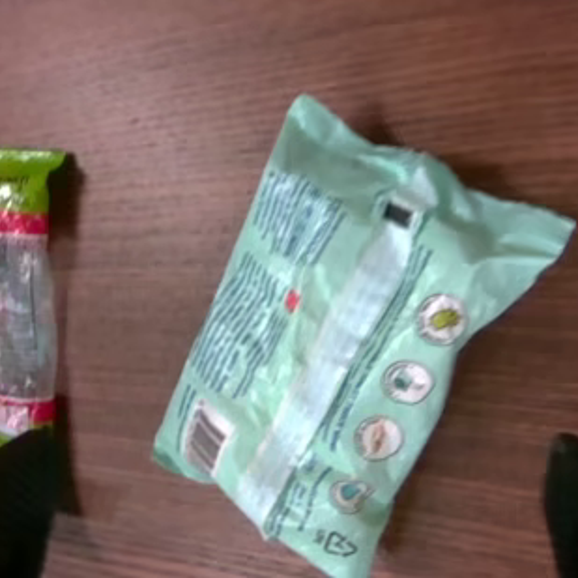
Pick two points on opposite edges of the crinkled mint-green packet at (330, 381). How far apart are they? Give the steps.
Actual span ≈ 11.2 cm
Endpoints: (260, 530), (435, 160)
Span in the image = √((435 − 260)² + (530 − 160)²) = 409 px
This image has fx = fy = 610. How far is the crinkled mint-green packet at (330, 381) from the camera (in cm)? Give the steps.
Depth = focal length × actual span ÷ span in the image = 610 × 11.2 ÷ 409 = 16.7 cm
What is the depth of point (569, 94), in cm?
16.1
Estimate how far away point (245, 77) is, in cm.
19.7
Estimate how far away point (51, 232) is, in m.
0.234
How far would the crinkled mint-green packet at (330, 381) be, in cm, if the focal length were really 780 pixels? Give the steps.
Depth = focal length × actual span ÷ span in the image = 780 × 11.2 ÷ 409 = 21.4 cm
